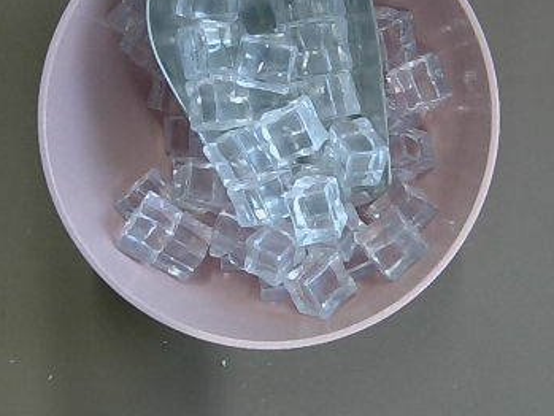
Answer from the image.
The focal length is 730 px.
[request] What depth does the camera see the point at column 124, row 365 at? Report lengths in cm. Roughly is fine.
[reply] 42 cm
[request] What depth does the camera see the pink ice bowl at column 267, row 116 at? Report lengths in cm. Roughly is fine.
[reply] 32 cm
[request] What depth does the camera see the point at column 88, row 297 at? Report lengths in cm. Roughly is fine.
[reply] 42 cm
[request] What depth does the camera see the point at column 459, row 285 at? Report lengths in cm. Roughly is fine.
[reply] 41 cm
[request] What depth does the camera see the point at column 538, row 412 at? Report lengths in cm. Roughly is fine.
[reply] 42 cm
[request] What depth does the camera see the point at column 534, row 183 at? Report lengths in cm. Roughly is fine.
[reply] 41 cm
